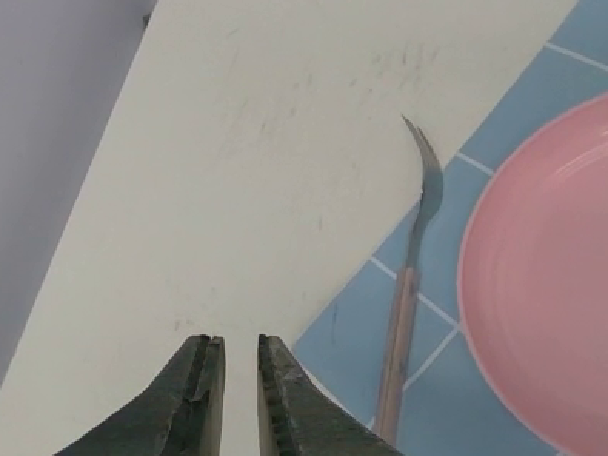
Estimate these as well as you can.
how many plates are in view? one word One
So how far away from us is the fork @ (405, 310) in this picture? In cm, please. 40.6
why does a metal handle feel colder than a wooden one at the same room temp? Metal conducts heat away from your hand faster than wood does.
How far does the surface at (251, 271) lie from the point of view of this shot? In cm, please. 47.9
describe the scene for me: A utensil with a metal head and a brownish handle lies beside a pink plate that is cut off at the right edge. Both rest on a blue mat with pale lines, on a scuffed off-white surface. Two dark gripper fingers show at the bottom.
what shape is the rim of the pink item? Its rim is curved and looks round, though part of it is out of frame.
